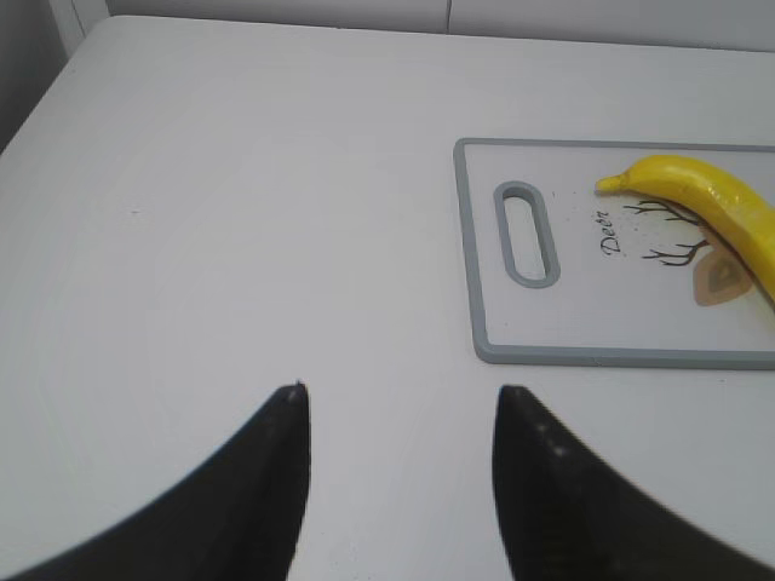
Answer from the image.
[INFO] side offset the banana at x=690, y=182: 0.225 metres to the right.
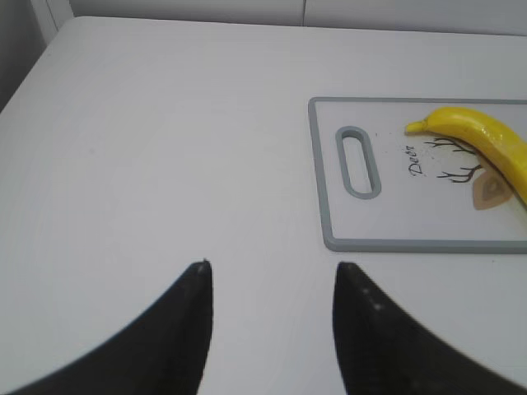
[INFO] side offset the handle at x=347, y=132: 0.095 metres to the right.
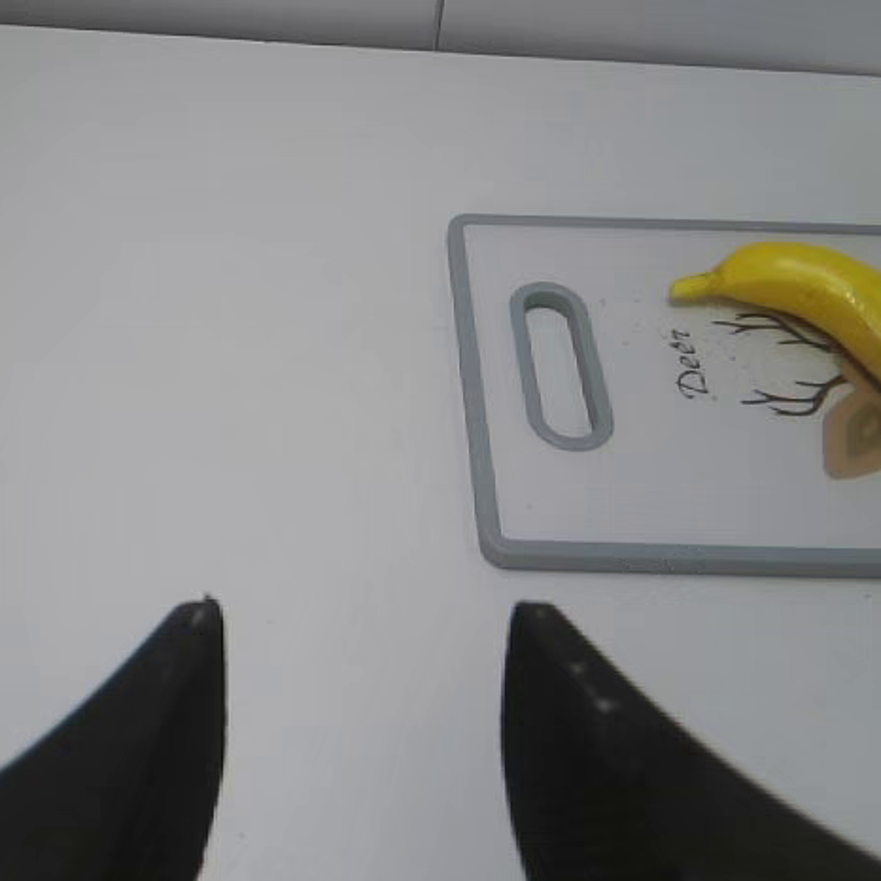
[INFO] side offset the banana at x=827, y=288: 0.229 metres to the right.
